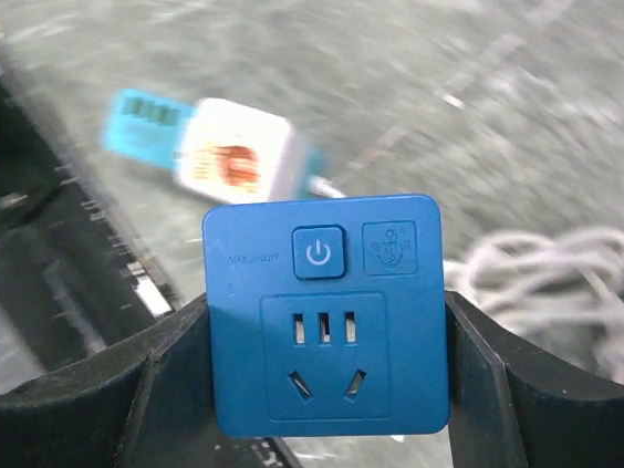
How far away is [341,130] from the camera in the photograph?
0.359m

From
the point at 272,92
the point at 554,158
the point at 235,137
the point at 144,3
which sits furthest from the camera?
the point at 144,3

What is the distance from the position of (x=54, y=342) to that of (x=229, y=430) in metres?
0.346

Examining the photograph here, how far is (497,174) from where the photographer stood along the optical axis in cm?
33.1

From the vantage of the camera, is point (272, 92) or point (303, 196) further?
point (272, 92)

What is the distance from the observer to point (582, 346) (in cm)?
31.4

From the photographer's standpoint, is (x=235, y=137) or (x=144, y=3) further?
(x=144, y=3)

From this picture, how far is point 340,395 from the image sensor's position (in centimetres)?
11.4

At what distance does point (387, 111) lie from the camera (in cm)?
35.1

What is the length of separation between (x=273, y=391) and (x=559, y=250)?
0.272m

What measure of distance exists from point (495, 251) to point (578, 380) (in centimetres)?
27.0

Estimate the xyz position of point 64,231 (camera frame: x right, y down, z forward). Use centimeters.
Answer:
(-20.0, -0.2, 40.9)

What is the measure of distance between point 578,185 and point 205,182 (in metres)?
0.248

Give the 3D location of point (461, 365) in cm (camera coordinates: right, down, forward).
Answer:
(3.5, 3.1, 11.0)

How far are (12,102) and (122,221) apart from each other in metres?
0.143

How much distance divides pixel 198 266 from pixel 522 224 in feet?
0.803

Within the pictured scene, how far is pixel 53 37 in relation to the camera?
0.421m

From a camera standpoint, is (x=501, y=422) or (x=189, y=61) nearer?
(x=501, y=422)

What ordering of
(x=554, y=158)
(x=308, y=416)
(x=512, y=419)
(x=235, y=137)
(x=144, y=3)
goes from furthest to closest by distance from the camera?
(x=144, y=3) → (x=554, y=158) → (x=235, y=137) → (x=308, y=416) → (x=512, y=419)

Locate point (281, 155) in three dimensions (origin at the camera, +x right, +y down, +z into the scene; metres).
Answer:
(-0.017, -0.045, 0.278)

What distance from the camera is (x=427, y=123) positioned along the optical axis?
1.127 feet

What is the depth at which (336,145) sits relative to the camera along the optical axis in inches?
14.15

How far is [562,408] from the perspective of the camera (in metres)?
0.058
